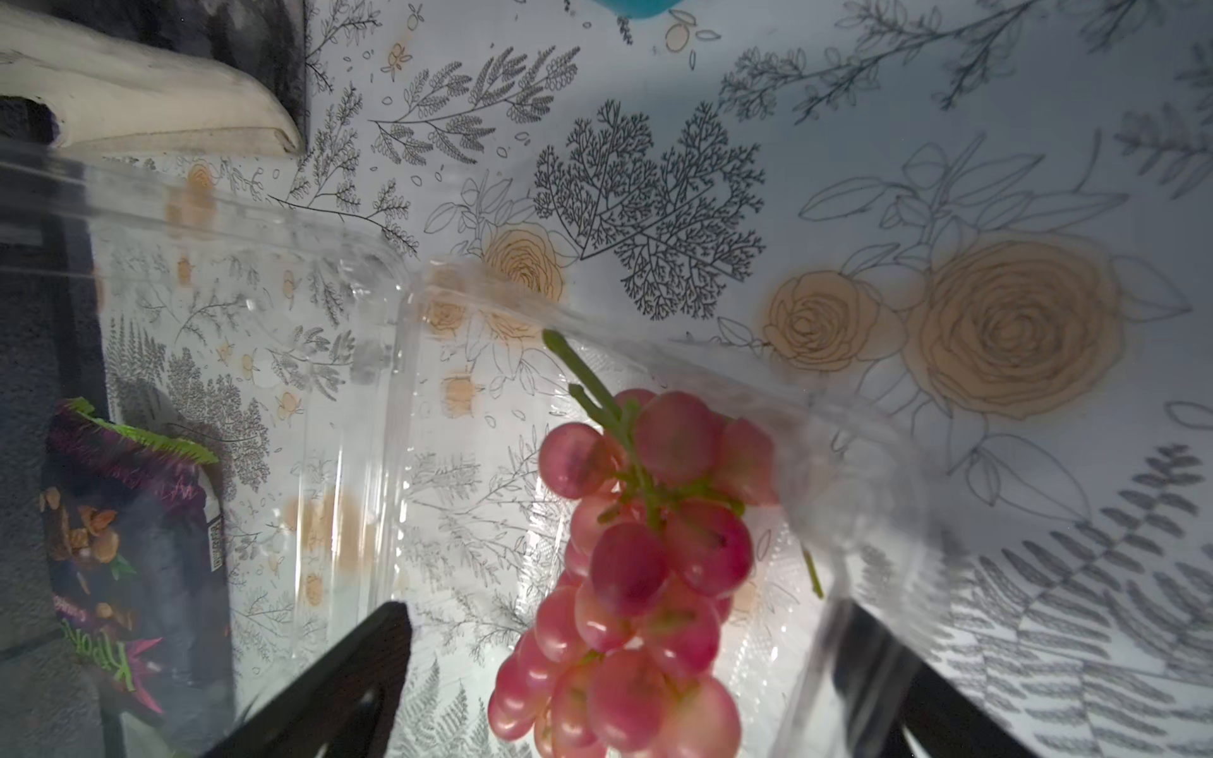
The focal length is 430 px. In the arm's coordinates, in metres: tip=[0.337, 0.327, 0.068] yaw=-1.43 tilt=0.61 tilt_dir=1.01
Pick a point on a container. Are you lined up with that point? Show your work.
Container: at (393, 501)
Where the gripper would land if it went straight down: (690, 531)
Gap right in the image: about -0.151 m
Gap up in the image: about -0.016 m (measured in the arm's xy plane; from this camera angle, the point appears above the landing spot)
Image right, in the arm's axes = (cos(yaw), sin(yaw)) = (cos(-1.43), sin(-1.43)) = (0.140, -0.990)
Image up, in the arm's axes = (-sin(yaw), cos(yaw)) = (0.990, 0.140)
Move = gap right * image right + gap up * image up = -0.151 * (0.140, -0.990) + (-0.016) * (0.990, 0.140) = (-0.037, 0.147) m
Target = tip + move = (0.337, 0.327) + (-0.037, 0.147) = (0.300, 0.474) m
Length of the move = sqrt((-0.037)^2 + 0.147^2) = 0.152 m
Lined up (within 0.02 m)? 0.152 >= 0.02, so no
